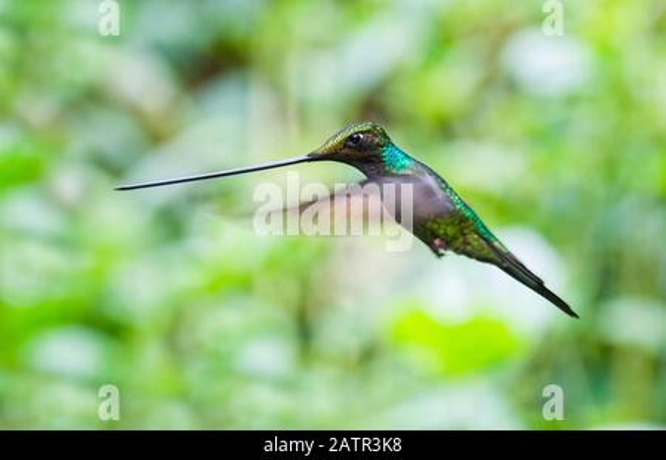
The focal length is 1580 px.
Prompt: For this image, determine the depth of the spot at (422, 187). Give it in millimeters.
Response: That's 712 mm.

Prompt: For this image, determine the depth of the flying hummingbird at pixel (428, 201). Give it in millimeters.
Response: That's 720 mm.

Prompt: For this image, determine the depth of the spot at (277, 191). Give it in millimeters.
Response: That's 727 mm.

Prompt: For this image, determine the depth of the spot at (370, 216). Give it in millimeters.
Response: That's 745 mm.

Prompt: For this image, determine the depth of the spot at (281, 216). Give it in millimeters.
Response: That's 702 mm.

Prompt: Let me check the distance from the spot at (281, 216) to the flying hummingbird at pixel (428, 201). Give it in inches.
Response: Roughly 2.7 in in a straight line.

